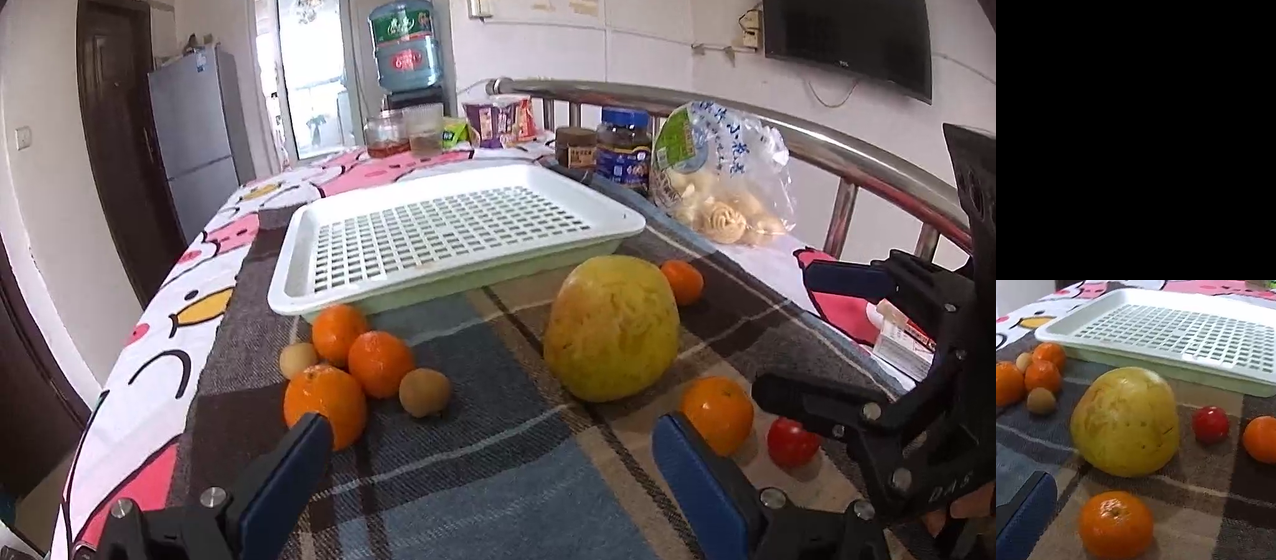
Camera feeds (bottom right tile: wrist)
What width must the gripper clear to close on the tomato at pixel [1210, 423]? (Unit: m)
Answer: 0.029
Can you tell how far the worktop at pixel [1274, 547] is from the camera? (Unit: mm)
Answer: 152
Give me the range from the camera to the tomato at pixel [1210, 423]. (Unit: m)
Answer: 0.222
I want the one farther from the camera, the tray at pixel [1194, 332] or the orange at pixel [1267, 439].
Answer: tray
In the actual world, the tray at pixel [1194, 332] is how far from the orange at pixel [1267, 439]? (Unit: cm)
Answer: 23.9
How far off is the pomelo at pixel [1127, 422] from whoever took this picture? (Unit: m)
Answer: 0.164
